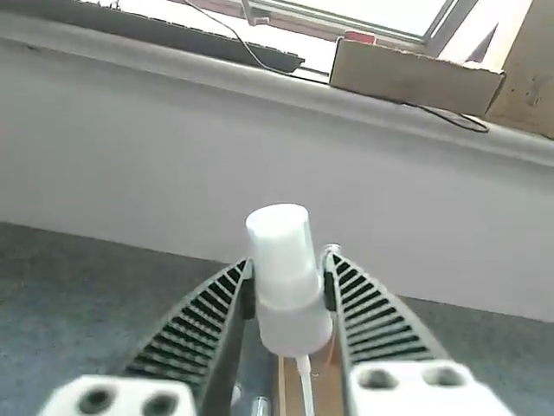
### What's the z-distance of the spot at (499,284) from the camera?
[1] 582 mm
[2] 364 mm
[1] 582 mm

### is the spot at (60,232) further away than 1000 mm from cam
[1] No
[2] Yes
[1] No

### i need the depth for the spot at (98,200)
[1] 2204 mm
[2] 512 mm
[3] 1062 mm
[2] 512 mm

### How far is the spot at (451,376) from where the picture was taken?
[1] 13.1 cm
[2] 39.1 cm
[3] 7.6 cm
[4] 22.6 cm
[3] 7.6 cm

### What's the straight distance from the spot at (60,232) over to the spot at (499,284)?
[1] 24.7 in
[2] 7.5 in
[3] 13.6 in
[1] 24.7 in

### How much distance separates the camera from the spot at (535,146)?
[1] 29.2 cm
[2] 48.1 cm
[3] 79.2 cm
[2] 48.1 cm

